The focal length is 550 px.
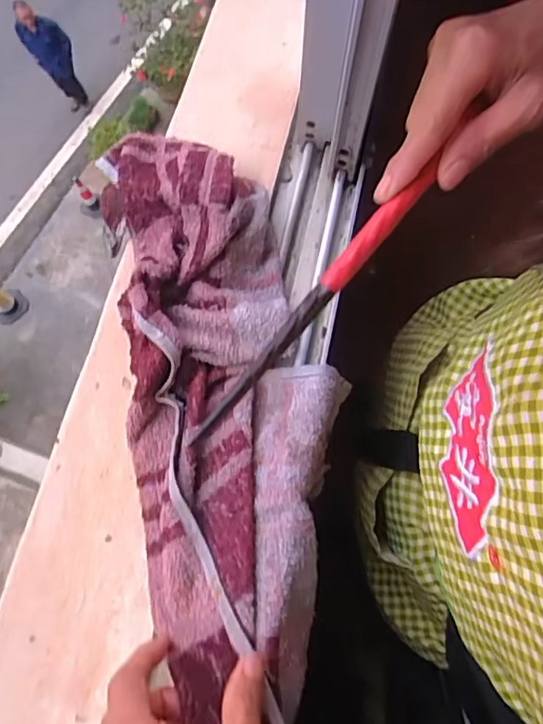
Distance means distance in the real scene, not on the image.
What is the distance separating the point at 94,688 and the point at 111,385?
187 millimetres

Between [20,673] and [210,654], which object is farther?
[20,673]

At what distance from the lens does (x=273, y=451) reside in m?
0.37

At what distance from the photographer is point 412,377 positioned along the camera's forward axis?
0.46 meters

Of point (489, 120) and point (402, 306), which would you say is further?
point (402, 306)

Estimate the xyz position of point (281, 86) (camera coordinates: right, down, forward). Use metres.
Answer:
(0.008, -0.248, 0.471)

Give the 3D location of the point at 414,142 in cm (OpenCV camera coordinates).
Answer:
(7.2, -11.2, 26.4)

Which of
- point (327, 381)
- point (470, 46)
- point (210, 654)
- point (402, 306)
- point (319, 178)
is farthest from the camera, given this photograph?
point (402, 306)

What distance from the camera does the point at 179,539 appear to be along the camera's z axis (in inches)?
13.99

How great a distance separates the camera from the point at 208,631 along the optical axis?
33.9cm

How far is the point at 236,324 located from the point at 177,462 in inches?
3.79

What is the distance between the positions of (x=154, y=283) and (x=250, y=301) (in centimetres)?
6.6

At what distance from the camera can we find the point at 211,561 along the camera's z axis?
0.35 m

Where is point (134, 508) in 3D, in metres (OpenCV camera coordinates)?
(-0.092, 0.097, 0.394)

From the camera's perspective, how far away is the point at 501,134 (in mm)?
260

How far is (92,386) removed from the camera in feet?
1.35

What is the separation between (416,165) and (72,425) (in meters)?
0.29

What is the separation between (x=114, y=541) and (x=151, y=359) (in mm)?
124

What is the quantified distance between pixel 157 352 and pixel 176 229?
3.82 inches

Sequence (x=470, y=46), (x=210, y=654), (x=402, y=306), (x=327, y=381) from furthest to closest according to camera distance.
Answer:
(x=402, y=306) → (x=327, y=381) → (x=210, y=654) → (x=470, y=46)

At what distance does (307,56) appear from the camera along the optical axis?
1.362 feet

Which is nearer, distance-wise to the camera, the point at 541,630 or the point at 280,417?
the point at 541,630

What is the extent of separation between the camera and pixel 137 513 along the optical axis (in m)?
0.39
